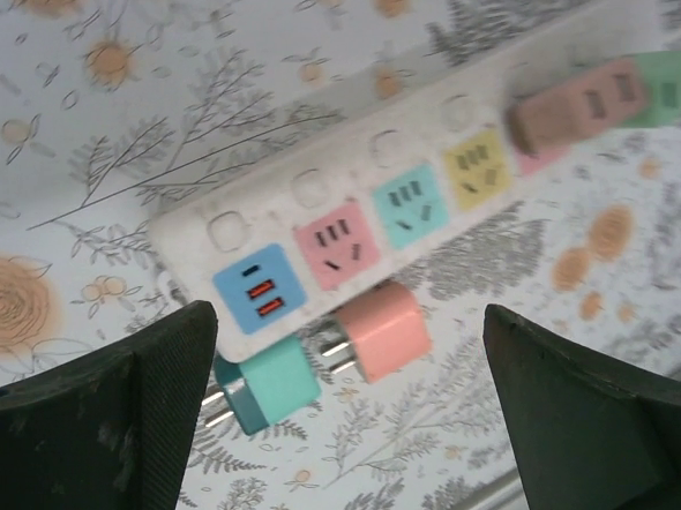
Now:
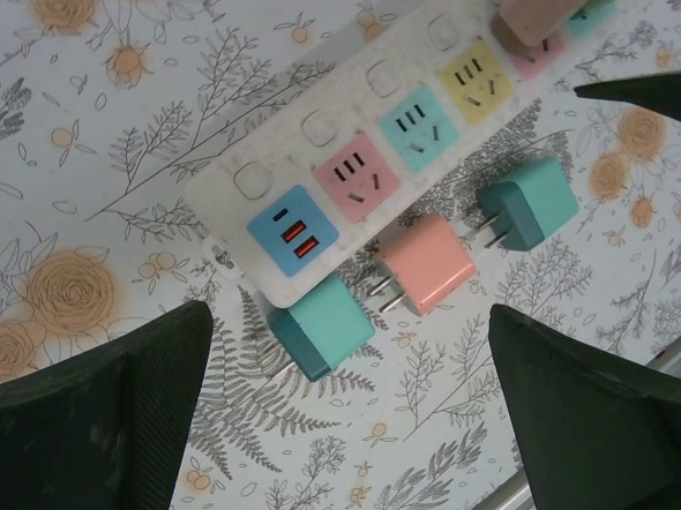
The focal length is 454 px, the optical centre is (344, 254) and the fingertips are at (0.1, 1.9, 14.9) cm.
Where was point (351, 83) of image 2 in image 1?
[354, 147]
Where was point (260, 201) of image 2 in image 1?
[231, 254]
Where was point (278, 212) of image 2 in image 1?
[248, 268]
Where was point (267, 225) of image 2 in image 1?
[234, 280]
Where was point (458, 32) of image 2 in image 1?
[472, 116]
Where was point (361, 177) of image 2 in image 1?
[343, 245]
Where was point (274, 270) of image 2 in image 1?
[231, 326]
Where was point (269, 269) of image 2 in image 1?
[227, 324]
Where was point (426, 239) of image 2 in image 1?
[389, 303]
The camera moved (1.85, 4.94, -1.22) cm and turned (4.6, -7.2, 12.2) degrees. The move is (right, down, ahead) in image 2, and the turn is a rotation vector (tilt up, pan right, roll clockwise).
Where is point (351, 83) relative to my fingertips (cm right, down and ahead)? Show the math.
Same point in image 1: (354, 147)
Lens distortion: small
Without the rotation = (354, 147) rotated by (-4.6, 7.2, -12.2) degrees = (392, 178)
Disparity in y = 178 - 83 = 95 px
Pixels from centre = 178 - 254 = -76 px
Depth = (focal length · move down - pixels from centre · move ahead) / disparity = (454 · 4.94 - (-76) · (-1.22)) / 95 = (2242.76 - 92.72) / 95 = 2150.04 / 95 = 22.6 cm
Right of the camera = (x - centre x) · depth / focal length = (351 - 344) · 22.6 / 454 = 0.3 cm
Down from the camera = (y - centre y) · depth / focal length = (83 - 254) · 22.6 / 454 = -8.5 cm
Offset = (right, down, depth) - fingertips = (0.3, -8.5, 22.6) - (0.1, 1.9, 14.9) = (0.2, -10.4, 7.7) cm
Between the fingers? no
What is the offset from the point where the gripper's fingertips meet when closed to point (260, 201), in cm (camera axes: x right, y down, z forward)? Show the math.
Same point in image 1: (231, 254)
Lens distortion: small
Without the rotation = (231, 254) rotated by (-4.6, 7.2, -12.2) degrees = (296, 307)
Disparity in y = 307 - 201 = 106 px
Pixels from centre = 307 - 254 = 53 px
Depth = (focal length · move down - pixels from centre · move ahead) / disparity = (454 · 4.94 - 53 · (-1.22)) / 106 = (2242.76 - (-64.66)) / 106 = 2307.42 / 106 = 21.8 cm
Right of the camera = (x - centre x) · depth / focal length = (260 - 344) · 21.8 / 454 = -4.0 cm
Down from the camera = (y - centre y) · depth / focal length = (201 - 254) · 21.8 / 454 = -2.5 cm
Offset = (right, down, depth) - fingertips = (-4.0, -2.5, 21.8) - (0.1, 1.9, 14.9) = (-4.1, -4.4, 6.9) cm
Between the fingers? no
